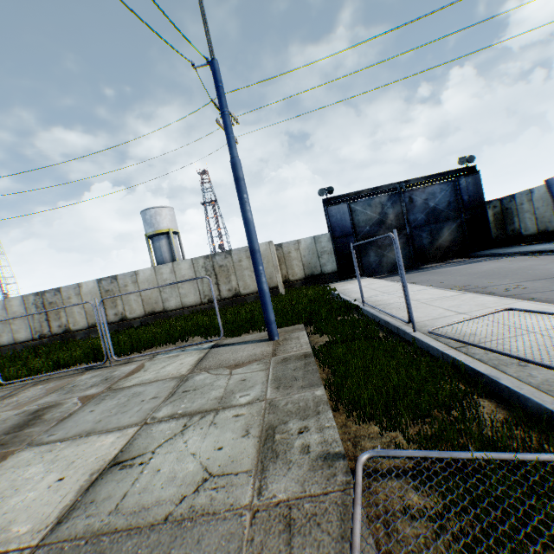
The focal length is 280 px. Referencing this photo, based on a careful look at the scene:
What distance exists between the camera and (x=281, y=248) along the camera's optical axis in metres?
20.2

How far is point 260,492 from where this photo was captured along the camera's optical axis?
2.53m

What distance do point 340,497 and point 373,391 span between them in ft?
5.23

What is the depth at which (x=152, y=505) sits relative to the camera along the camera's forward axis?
264 centimetres

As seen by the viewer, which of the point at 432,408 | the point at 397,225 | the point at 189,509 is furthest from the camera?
the point at 397,225

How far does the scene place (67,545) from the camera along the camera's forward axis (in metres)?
2.40

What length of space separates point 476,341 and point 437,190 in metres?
18.6

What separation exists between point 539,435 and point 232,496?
2887 mm

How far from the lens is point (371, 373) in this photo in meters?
4.45

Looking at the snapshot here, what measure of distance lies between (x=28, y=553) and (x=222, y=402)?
97.7 inches

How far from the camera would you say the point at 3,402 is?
287 inches

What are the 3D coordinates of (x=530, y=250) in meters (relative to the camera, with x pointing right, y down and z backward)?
(13.40, -1.40, -14.66)

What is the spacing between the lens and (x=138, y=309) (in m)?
17.3

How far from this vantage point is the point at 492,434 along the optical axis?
2.66 meters

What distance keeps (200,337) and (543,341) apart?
990 centimetres

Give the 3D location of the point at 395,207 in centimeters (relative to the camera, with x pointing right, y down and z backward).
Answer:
(852, -503, -1998)

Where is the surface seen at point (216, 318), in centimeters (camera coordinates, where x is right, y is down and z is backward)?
(-270, 188, -1242)

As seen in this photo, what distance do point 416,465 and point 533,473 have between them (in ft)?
2.81

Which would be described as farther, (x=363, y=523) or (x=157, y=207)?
(x=157, y=207)

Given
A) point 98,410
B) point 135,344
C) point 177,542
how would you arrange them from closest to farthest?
1. point 177,542
2. point 98,410
3. point 135,344

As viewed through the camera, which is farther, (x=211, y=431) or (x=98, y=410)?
(x=98, y=410)

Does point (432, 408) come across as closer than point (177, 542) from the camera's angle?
No

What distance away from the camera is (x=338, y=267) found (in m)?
20.2
